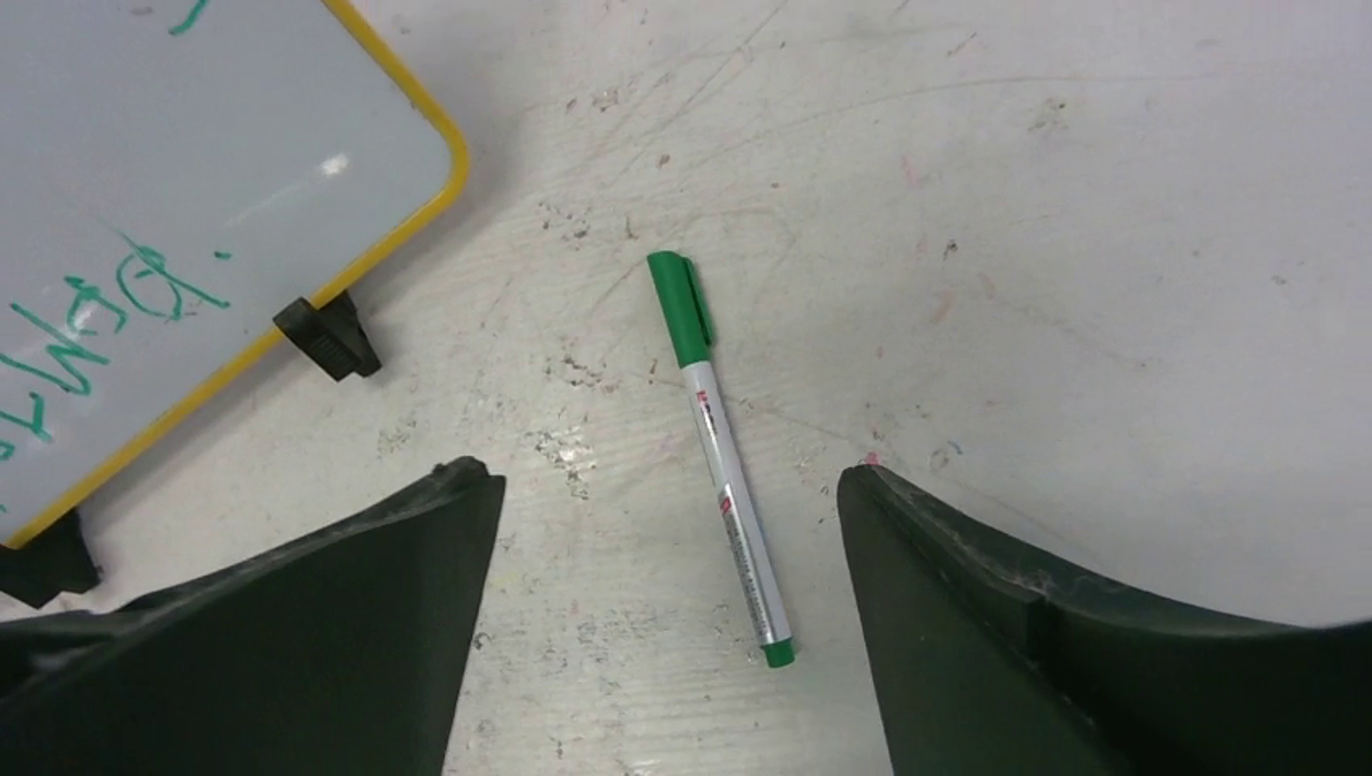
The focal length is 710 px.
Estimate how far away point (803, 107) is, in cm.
25.2
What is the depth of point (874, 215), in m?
0.24
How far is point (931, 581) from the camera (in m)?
0.10
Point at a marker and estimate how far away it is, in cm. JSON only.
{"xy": [673, 270], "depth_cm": 24.4}
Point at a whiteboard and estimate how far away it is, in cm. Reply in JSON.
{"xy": [230, 146], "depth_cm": 21.5}
